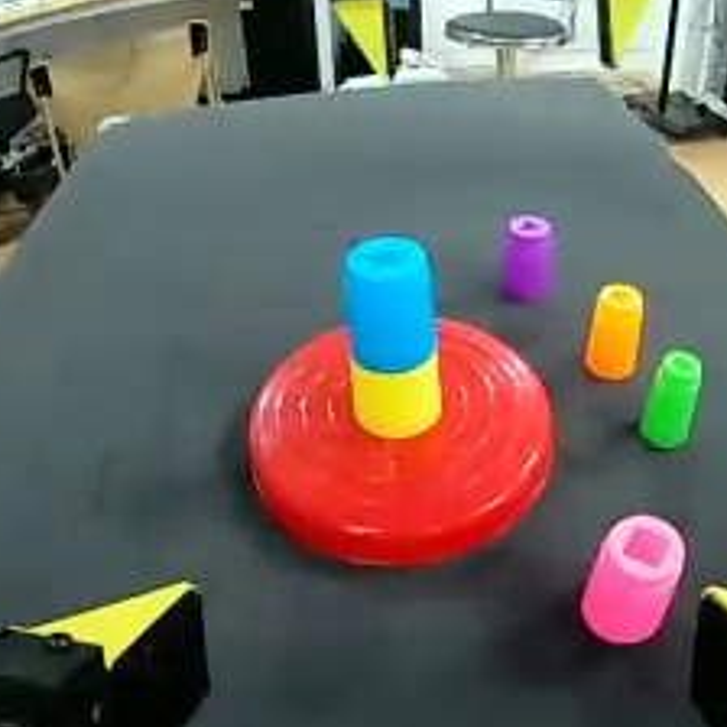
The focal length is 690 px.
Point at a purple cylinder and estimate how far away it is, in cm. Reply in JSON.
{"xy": [527, 245], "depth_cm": 46.4}
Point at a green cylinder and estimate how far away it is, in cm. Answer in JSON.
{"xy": [670, 407], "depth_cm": 36.3}
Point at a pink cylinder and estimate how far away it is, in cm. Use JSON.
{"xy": [634, 576], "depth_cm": 26.1}
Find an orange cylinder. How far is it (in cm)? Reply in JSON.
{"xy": [621, 309], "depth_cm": 40.0}
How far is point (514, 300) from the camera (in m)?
0.494
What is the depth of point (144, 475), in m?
0.368
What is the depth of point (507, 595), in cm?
31.2
